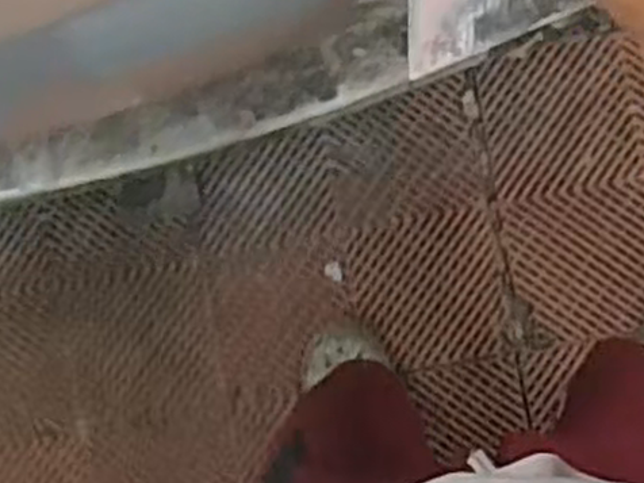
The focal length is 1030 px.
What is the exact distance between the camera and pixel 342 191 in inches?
54.93

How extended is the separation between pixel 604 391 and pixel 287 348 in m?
0.660

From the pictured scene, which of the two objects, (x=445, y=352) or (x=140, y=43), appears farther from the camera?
(x=445, y=352)

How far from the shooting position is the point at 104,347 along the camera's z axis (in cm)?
148.0

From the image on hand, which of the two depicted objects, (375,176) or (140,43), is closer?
(140,43)

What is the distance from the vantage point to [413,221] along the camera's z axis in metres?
1.395

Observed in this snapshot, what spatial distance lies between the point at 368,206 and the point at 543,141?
25.4 centimetres

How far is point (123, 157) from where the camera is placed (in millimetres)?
965

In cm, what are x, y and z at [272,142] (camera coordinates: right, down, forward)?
(-6.5, -13.5, 140.1)

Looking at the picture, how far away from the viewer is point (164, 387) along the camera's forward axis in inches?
57.85

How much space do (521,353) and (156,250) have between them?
520 mm

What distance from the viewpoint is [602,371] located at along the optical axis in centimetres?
89.3

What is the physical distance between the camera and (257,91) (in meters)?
0.948

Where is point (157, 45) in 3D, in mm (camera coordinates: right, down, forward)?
(-94, -114, 602)

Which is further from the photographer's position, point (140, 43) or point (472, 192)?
point (472, 192)

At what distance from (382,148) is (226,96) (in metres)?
0.459

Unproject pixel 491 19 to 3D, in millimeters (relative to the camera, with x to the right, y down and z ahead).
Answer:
(65, -84, 383)

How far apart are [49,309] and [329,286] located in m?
0.392

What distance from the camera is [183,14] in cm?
57.4

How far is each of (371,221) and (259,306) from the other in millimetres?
196

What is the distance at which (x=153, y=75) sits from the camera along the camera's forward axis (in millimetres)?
660
